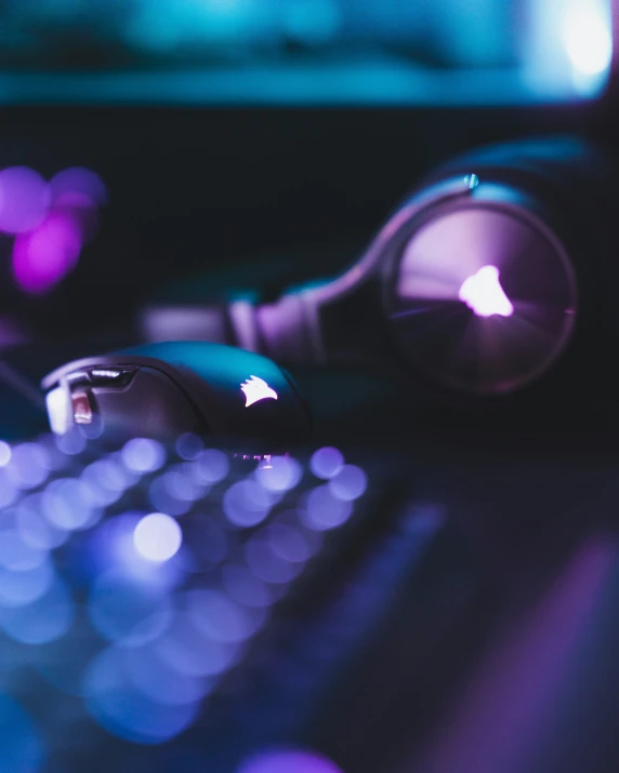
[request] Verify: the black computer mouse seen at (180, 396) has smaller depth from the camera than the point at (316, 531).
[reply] No.
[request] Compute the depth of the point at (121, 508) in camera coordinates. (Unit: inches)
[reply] 17.0 in, roughly.
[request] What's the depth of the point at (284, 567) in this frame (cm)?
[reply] Maybe 40.3 cm.
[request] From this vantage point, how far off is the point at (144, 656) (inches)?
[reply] About 14.4 in.
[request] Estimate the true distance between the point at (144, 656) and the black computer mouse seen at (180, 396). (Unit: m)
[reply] The distance is about 0.163 m.
